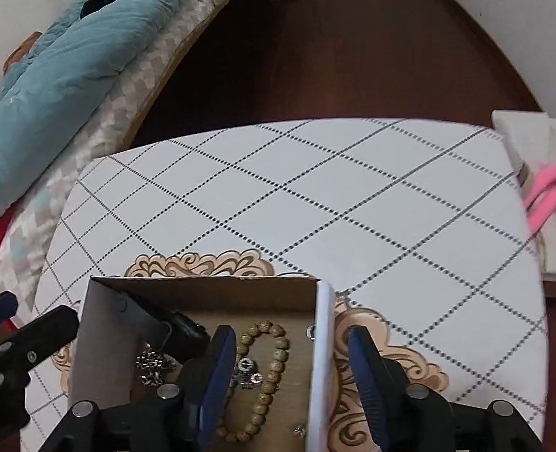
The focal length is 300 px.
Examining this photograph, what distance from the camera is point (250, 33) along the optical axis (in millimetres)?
1375

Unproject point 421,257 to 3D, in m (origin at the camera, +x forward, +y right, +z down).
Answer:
(0.210, 0.110, 0.022)

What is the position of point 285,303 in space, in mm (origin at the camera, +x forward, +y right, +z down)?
(193, 5, 51)

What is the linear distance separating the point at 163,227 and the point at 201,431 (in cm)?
24.7

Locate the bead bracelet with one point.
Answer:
[267, 364]

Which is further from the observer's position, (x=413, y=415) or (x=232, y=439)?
(x=232, y=439)

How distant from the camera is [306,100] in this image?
989 millimetres

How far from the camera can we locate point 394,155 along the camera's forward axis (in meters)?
0.259

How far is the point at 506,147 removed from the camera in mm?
239

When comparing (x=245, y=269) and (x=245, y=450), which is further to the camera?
(x=245, y=269)

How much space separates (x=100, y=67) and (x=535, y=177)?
2.783 ft

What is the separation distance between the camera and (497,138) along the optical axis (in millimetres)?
242

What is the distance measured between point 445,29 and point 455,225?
1.490 m

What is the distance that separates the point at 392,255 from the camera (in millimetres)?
217

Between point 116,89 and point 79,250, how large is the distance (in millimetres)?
354

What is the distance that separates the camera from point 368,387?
0.274ft

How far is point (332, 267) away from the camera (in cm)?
22.5

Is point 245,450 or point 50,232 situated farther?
point 50,232
